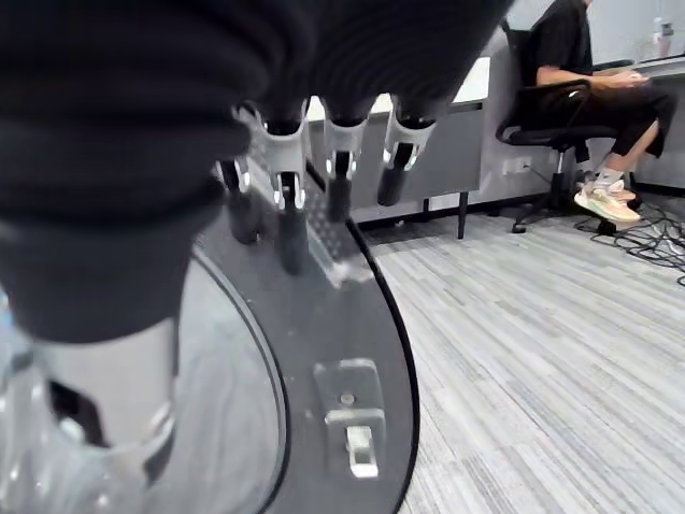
* **the spot at pixel [582, 71] distance to camera:** 1583 millimeters
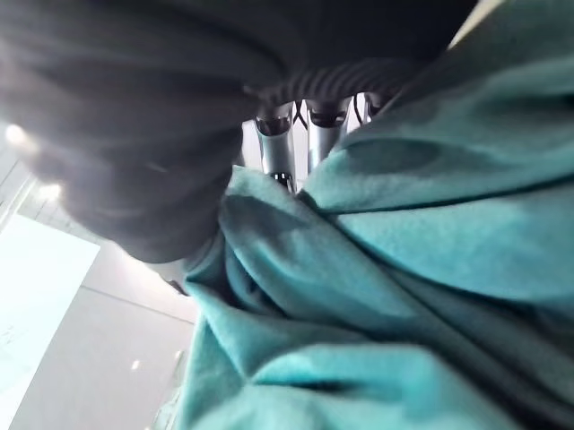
* **the spot at pixel [347, 362] distance to camera:** 78 millimeters
